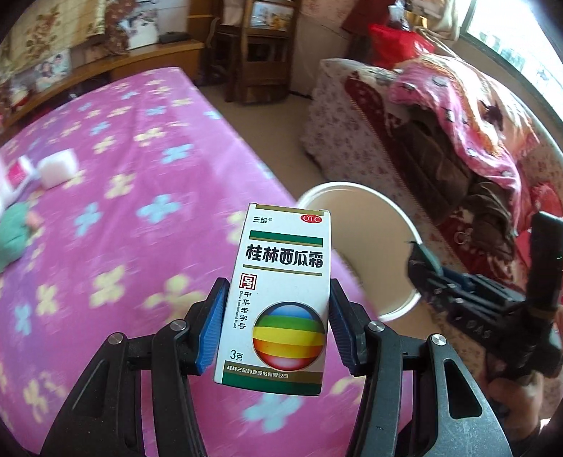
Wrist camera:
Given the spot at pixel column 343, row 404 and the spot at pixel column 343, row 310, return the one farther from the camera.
Looks like the spot at pixel column 343, row 404.
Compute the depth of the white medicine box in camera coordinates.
Around 0.104 m.
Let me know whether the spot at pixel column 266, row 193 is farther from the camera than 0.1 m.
Yes.
